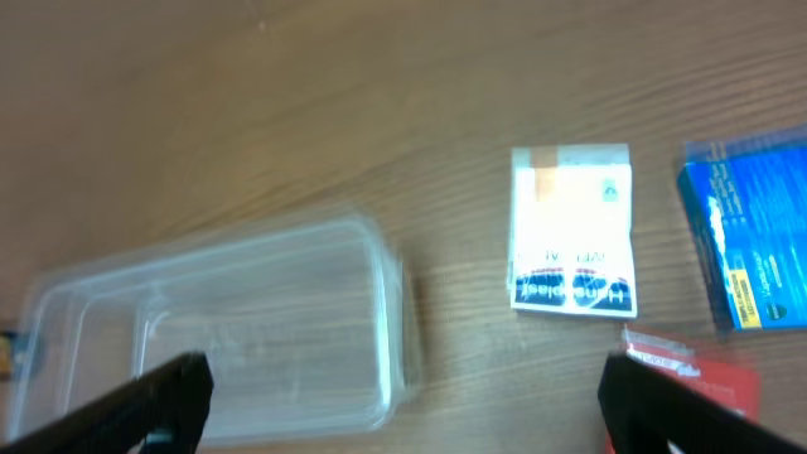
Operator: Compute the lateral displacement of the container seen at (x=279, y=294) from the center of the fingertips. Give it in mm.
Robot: left by 118
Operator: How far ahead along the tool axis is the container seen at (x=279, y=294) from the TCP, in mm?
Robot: 259
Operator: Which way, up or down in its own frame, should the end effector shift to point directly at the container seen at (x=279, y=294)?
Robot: down
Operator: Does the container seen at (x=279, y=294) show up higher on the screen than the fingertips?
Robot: yes
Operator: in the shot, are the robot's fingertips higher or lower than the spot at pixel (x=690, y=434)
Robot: higher
